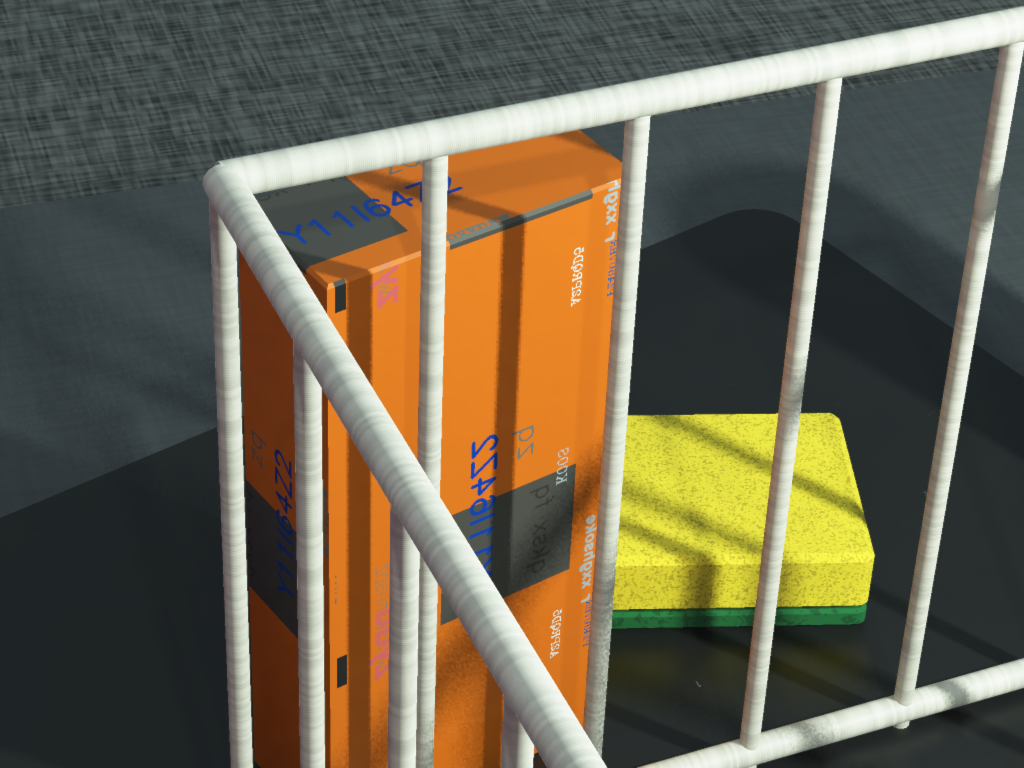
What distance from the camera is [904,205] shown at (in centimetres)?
93.0

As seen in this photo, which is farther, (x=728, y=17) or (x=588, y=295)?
(x=728, y=17)

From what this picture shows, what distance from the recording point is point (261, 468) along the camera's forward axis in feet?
2.110

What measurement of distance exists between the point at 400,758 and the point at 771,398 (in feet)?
1.169

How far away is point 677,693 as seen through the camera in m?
0.737

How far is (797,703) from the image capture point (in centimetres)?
73.5

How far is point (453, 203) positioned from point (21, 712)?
20.6 centimetres

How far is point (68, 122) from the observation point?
2.307 m

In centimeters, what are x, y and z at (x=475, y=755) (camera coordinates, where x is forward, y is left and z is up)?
(70.1, 0.9, -9.5)

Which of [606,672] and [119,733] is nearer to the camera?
[606,672]

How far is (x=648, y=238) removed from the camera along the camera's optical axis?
2.982 feet

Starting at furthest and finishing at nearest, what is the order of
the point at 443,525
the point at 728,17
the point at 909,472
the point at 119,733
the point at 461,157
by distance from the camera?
the point at 728,17 > the point at 909,472 > the point at 119,733 > the point at 461,157 > the point at 443,525

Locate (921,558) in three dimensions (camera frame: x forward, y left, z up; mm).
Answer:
(694, -103, -44)

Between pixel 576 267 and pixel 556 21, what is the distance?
1869 mm

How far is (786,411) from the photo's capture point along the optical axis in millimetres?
642

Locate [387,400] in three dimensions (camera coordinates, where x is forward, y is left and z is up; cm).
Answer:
(61.1, 2.8, -0.4)

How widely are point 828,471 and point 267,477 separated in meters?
0.196

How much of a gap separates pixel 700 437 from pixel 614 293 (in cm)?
18.8

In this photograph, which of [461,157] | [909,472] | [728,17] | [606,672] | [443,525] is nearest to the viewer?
[443,525]

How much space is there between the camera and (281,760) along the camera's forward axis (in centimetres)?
69.4

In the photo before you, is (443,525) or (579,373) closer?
(443,525)

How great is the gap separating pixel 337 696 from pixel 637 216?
147 mm

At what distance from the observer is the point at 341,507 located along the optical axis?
2.038ft
